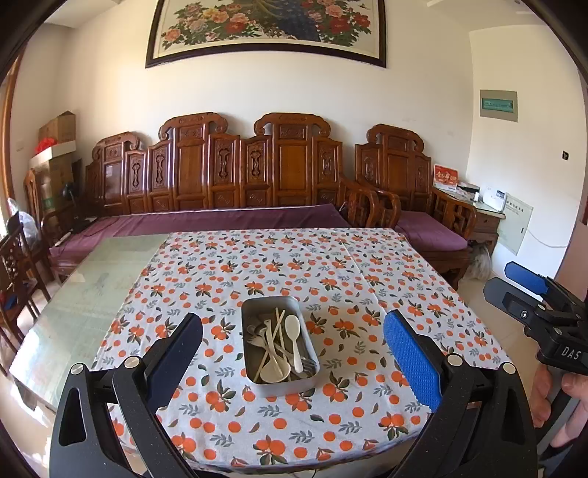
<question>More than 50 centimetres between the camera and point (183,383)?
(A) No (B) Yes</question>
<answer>(A)</answer>
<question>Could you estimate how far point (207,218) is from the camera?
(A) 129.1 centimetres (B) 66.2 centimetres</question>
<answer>(A)</answer>
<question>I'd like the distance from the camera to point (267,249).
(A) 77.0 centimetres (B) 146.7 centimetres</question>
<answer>(A)</answer>
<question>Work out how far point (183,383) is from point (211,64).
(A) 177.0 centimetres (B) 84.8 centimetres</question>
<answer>(A)</answer>
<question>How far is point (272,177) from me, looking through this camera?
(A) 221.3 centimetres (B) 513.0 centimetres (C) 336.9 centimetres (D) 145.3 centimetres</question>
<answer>(D)</answer>
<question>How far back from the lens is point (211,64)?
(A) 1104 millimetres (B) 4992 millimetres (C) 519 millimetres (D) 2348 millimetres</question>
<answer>(A)</answer>
